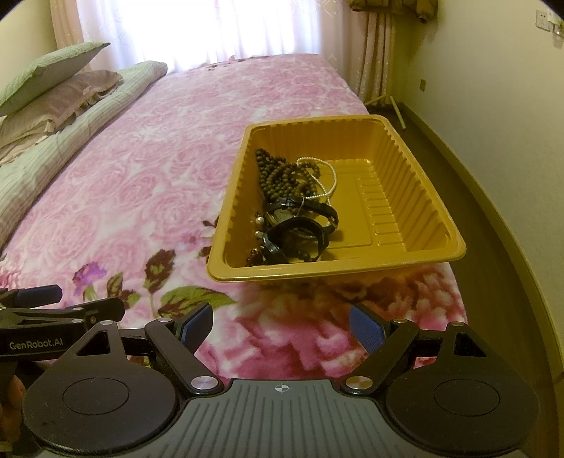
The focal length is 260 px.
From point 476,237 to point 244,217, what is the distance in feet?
3.943

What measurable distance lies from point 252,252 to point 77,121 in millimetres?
809

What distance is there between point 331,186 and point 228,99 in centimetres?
55.1

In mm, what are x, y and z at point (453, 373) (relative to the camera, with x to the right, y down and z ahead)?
(45, 34, 52)

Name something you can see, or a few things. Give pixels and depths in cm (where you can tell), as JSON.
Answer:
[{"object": "yellow plastic tray", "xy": [405, 176], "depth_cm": 26.8}, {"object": "folded green quilt", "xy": [117, 104], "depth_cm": 73.7}, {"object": "brown bead necklace", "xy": [282, 172]}, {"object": "white pearl strand", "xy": [326, 172]}, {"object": "dark floor", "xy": [470, 226], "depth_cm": 104.3}]

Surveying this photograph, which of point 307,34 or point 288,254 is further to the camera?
point 307,34

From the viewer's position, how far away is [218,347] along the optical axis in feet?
0.709

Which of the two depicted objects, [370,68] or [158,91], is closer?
[158,91]

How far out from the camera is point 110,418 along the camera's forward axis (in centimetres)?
3.7

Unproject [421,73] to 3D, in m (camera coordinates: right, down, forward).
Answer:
(1.006, -1.237, 1.411)

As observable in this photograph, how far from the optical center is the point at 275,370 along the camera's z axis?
20.1 centimetres

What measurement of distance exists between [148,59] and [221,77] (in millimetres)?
1224

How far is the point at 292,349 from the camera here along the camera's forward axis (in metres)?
0.213

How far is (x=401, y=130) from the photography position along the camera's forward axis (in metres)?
1.608

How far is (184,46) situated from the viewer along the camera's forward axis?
1432 mm

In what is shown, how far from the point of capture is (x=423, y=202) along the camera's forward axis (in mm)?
230

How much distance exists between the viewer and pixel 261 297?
246 mm

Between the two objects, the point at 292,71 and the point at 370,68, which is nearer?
the point at 292,71
